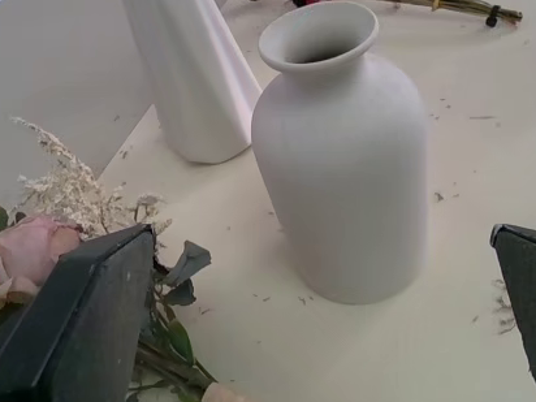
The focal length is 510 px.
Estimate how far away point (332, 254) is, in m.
0.237
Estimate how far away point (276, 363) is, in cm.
26.4
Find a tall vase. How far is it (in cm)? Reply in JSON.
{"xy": [340, 119], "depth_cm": 19.7}
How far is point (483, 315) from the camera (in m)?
0.253
